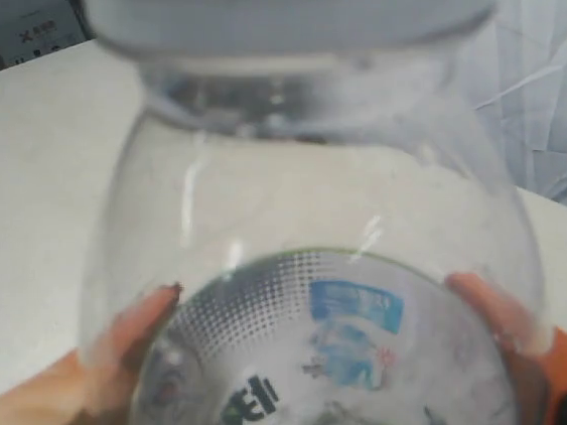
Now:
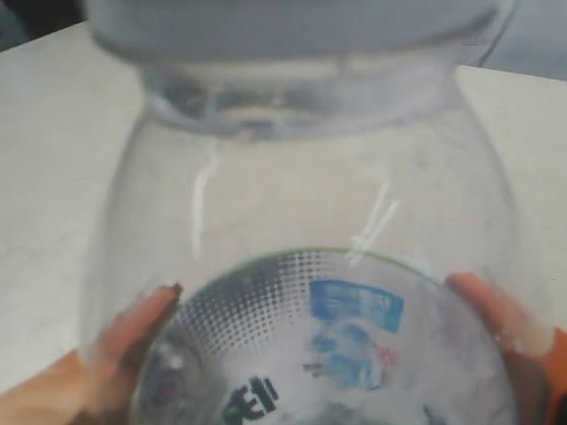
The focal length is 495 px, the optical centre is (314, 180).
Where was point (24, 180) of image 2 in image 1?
out of view
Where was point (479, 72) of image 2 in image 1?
[549, 210]
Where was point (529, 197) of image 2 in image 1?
out of view
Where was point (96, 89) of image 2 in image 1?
[19, 168]
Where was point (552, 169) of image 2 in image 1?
out of view
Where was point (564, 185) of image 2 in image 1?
out of view
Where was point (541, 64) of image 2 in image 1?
out of view
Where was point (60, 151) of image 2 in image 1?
out of view
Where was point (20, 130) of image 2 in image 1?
out of view
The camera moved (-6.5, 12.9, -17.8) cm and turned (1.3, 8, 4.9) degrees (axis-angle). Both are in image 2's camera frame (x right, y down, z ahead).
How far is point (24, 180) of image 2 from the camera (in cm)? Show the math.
Same point in image 1: out of view, so can't triangulate
Estimated depth: about 42.1 cm
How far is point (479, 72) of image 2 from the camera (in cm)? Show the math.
Same point in image 1: (549, 210)
Lens distortion: small
Without the rotation = (549, 210) rotated by (-1.3, -8, -4.9) degrees = (471, 203)
Disparity in y = 203 - 72 = 131 px
Pixels from centre = 203 - 180 = 23 px
Depth = (focal length * move down - pixels from centre * move ahead) / disparity = (495 * 12.9 - 23 * (-17.8)) / 131 = (6385.5 - (-409.4)) / 131 = 6794.9 / 131 = 51.9 cm
